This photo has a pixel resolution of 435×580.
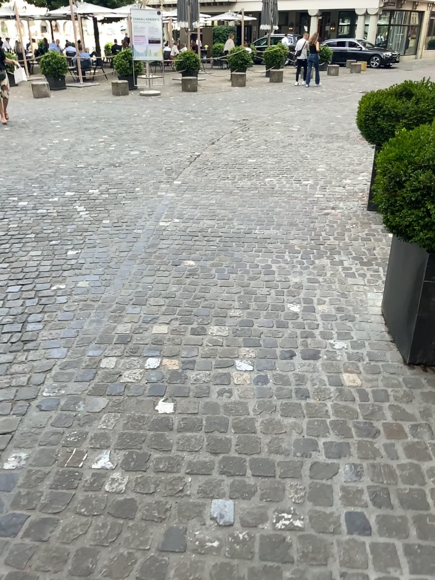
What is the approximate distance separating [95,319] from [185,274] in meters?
0.81

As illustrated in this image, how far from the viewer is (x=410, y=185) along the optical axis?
2059 mm

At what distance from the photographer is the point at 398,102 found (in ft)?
14.0

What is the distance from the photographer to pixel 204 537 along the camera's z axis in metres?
1.54

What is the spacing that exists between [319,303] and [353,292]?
0.93 feet

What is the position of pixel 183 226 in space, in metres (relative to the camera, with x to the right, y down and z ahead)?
(-0.30, -0.52, 4.36)

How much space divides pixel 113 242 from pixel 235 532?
2.89 metres

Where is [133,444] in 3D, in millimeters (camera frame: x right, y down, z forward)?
(-332, 642, 1928)

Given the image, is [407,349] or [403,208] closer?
[403,208]

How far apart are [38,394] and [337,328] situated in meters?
1.61

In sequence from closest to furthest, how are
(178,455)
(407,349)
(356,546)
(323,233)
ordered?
(356,546) → (178,455) → (407,349) → (323,233)

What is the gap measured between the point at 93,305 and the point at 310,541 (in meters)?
1.97

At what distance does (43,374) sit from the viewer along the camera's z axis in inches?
94.1

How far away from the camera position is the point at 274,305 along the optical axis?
9.80ft

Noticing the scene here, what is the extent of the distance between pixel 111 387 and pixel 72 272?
1.48 m

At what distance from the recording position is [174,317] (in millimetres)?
2869

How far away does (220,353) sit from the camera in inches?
99.3

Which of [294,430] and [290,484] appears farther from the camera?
[294,430]

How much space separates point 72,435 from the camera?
77.9 inches

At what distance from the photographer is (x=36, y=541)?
61.0 inches

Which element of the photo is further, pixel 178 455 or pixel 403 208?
pixel 403 208

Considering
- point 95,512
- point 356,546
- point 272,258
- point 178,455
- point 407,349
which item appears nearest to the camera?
point 356,546

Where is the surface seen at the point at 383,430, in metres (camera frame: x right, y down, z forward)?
(0.68, 0.60, 1.96)
